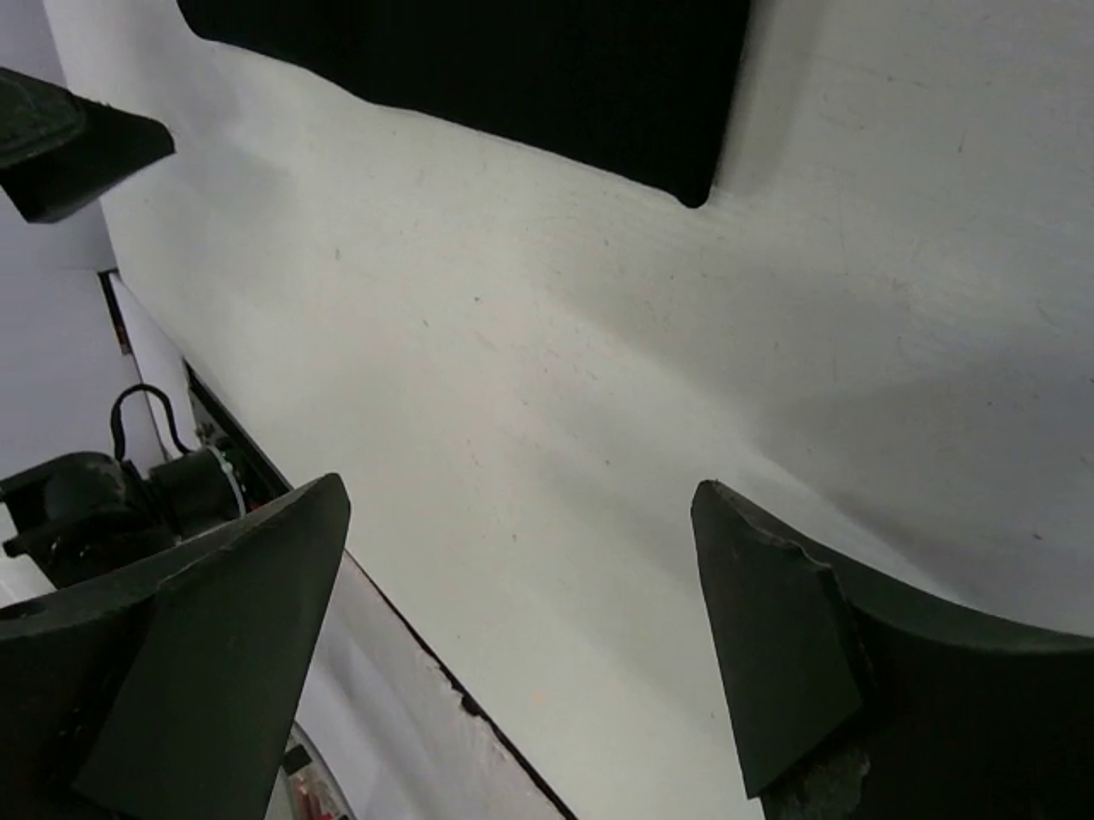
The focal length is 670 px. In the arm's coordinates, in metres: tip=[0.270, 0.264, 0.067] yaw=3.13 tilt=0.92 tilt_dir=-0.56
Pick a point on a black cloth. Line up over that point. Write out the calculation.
Black cloth: pixel (617, 86)
Where the gripper would land: (668, 425)
Error right in the image: about -0.013 m
Error up in the image: about 0.082 m
Image right, in the arm's axes = (cos(yaw), sin(yaw)) = (cos(3.13), sin(3.13)) = (-1.000, 0.012)
Image up, in the arm's axes = (-sin(yaw), cos(yaw)) = (-0.012, -1.000)
Move = error right * image right + error up * image up = -0.013 * (-1.000, 0.012) + 0.082 * (-0.012, -1.000) = (0.012, -0.082) m
Goal = tip + move = (0.270, 0.264) + (0.012, -0.082) = (0.282, 0.182) m
Length of the move = sqrt(0.012^2 + (-0.082)^2) = 0.083 m
Lined up already (within 0.02 m)? 0.083 >= 0.02, so no
